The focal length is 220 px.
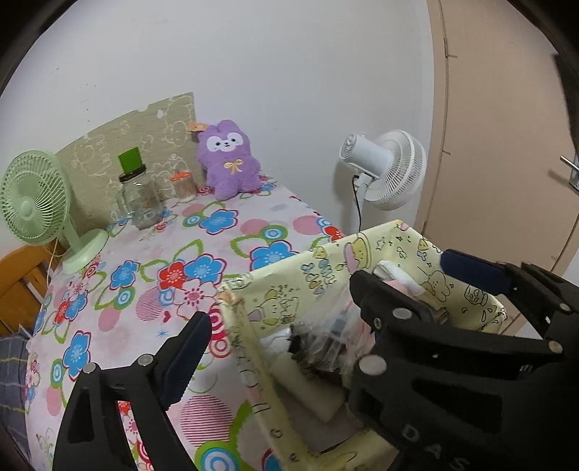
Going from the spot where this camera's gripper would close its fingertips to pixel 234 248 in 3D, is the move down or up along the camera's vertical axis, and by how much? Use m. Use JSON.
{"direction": "up", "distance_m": 0.043}

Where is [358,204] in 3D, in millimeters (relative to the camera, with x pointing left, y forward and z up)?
(-226, 718, 164)

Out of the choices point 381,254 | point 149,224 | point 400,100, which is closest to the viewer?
point 381,254

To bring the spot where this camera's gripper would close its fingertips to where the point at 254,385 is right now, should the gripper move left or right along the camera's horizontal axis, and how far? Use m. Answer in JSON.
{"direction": "left", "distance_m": 0.020}

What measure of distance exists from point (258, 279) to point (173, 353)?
0.338ft

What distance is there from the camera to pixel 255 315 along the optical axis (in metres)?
0.195

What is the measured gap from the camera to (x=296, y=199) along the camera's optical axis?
479mm

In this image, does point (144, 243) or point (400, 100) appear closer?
point (144, 243)

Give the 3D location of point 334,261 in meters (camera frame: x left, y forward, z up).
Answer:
(-0.039, 0.202, -0.007)

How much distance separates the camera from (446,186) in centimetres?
90.6

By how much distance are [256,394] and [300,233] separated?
302 mm

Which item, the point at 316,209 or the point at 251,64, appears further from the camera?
the point at 316,209

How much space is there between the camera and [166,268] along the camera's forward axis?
336 millimetres

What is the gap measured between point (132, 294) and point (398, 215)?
1233mm

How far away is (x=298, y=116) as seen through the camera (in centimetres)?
61.0

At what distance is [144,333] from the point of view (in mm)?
240

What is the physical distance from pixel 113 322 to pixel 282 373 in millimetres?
274

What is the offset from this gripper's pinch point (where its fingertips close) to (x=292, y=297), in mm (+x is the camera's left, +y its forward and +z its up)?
(-1, 70, -5)

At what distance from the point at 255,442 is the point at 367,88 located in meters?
0.983

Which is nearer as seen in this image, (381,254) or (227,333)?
(227,333)

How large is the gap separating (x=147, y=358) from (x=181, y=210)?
493mm

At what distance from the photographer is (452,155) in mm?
788

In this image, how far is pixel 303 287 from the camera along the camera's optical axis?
0.655 ft

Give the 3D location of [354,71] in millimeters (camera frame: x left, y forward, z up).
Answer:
(-224, 572, 646)

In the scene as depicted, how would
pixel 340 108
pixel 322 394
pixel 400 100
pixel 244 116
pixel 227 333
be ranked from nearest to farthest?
1. pixel 227 333
2. pixel 322 394
3. pixel 244 116
4. pixel 340 108
5. pixel 400 100

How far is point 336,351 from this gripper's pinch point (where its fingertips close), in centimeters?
4.7

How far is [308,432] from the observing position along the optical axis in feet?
0.482
